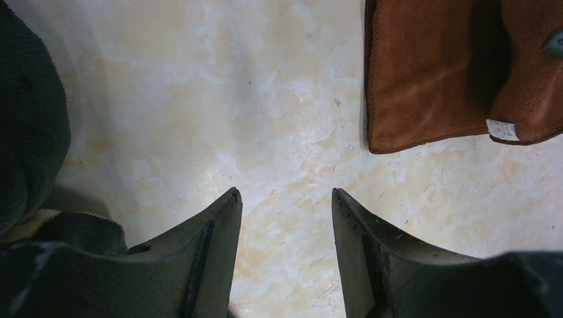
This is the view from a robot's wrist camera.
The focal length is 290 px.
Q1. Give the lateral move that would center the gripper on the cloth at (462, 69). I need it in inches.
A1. Roughly 7.1 inches right.

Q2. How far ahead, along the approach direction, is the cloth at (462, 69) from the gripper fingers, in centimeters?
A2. About 17.9 centimeters, forward only.

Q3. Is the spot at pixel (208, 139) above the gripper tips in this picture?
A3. Yes.

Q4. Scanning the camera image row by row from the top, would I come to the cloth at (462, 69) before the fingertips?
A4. Yes.

